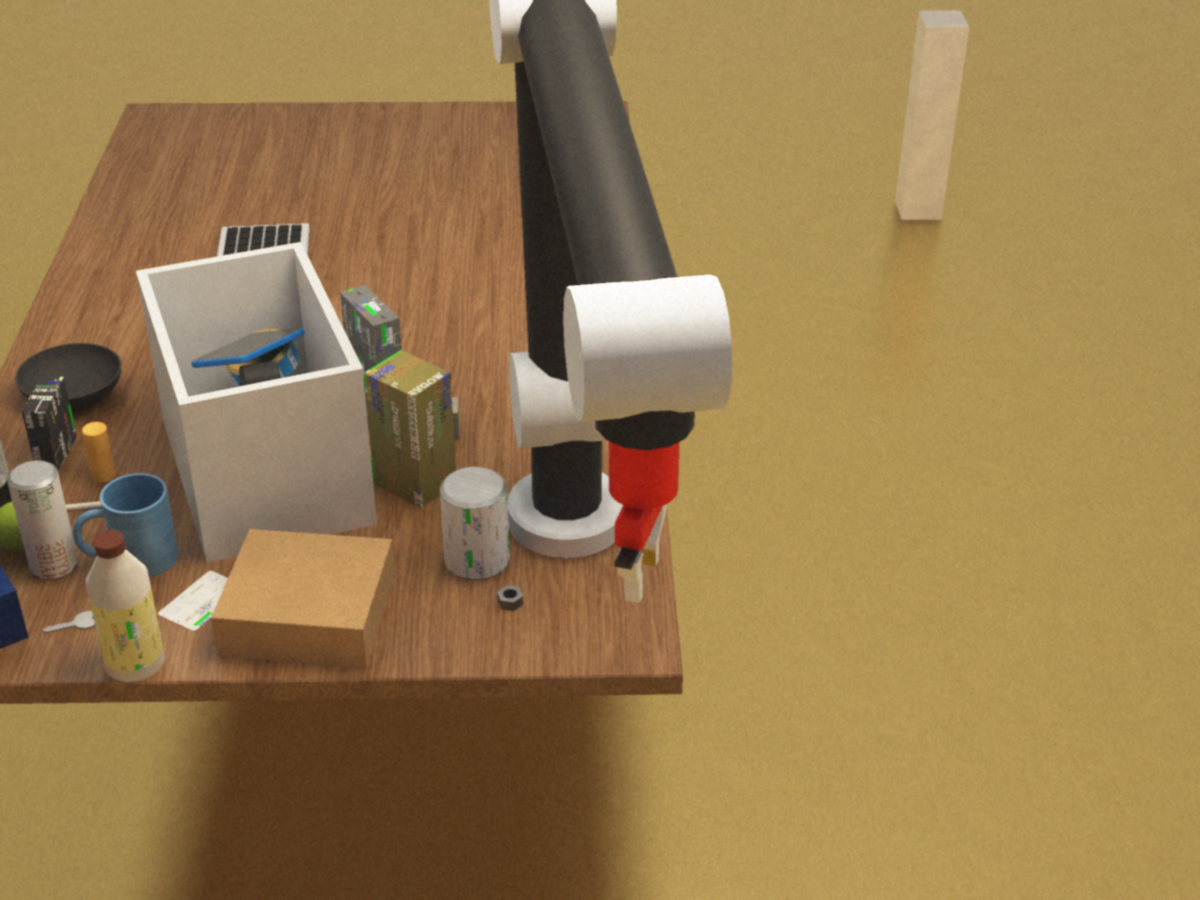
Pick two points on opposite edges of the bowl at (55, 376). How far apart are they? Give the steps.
Actual span ≈ 13.0 cm
Edges: (15, 376), (119, 376)
Span in the image = 119 − 15 = 104 px
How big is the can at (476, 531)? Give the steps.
Actual span ≈ 12.6 cm
Edges: (472, 467), (479, 579)
Span in the image = √((479 − 472)² + (579 − 467)²) = 112 px
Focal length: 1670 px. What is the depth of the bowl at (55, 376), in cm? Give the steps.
Distance from the camera = focal length × actual span ÷ span in the image = 1670 × 13.0 ÷ 104 = 208.8 cm
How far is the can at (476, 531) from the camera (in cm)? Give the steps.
Distance from the camera = focal length × actual span ÷ span in the image = 1670 × 12.6 ÷ 112 = 187.9 cm
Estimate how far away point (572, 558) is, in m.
1.918
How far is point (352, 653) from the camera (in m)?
1.759
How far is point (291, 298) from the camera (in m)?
2.087
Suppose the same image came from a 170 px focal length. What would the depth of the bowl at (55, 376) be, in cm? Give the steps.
Distance from the camera = focal length × actual span ÷ span in the image = 170 × 13.0 ÷ 104 = 21.2 cm
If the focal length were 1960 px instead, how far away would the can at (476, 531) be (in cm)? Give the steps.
Distance from the camera = focal length × actual span ÷ span in the image = 1960 × 12.6 ÷ 112 = 220.5 cm
